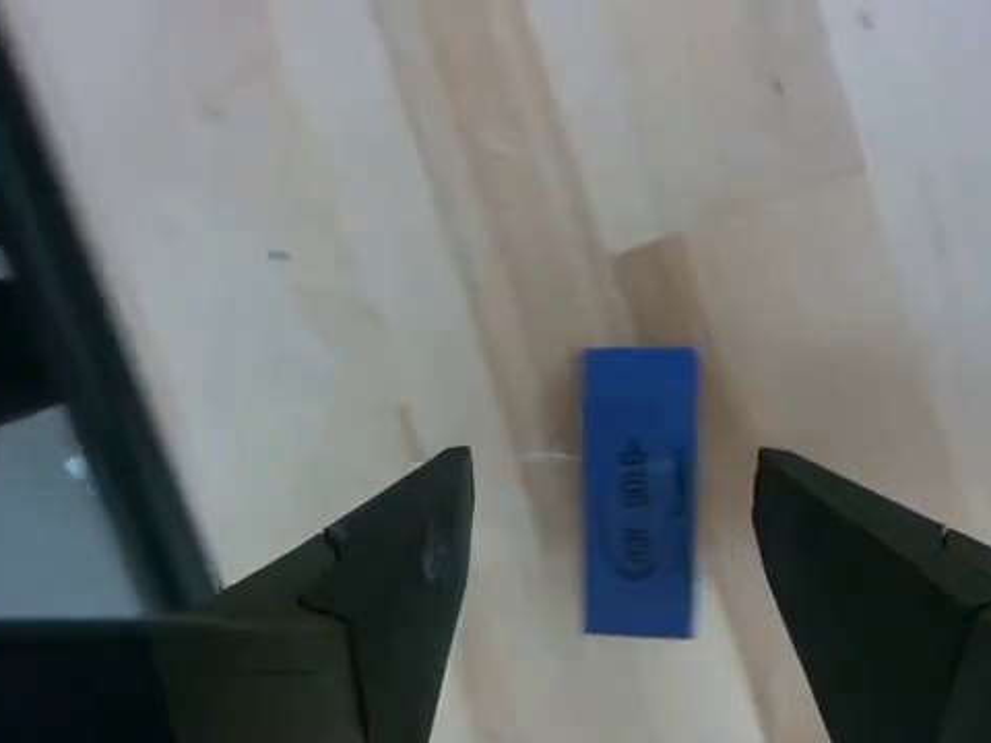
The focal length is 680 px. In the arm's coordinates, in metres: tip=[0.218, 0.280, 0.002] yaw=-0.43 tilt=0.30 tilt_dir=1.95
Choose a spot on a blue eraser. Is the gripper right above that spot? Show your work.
Blue eraser: pixel (643, 519)
Spot straight below the gripper: (627, 479)
Offset right in the picture ≈ 0.003 m
Offset up in the picture ≈ -0.005 m
Picture right, in the arm's axes = (cos(yaw), sin(yaw)) = (cos(-0.43), sin(-0.43)) = (0.909, -0.417)
Picture up, in the arm's axes = (-sin(yaw), cos(yaw)) = (0.417, 0.909)
Move = offset right × picture right + offset up × picture up = 0.003 × (0.909, -0.417) + (-0.005) × (0.417, 0.909) = (0.001, -0.006) m
Target = tip + move = (0.218, 0.280) + (0.001, -0.006) = (0.219, 0.274) m
Distance to move = √(0.001² + (-0.006)²) = 0.006 m
Lined up (within 0.02 m)? 0.006 < 0.02, so yes
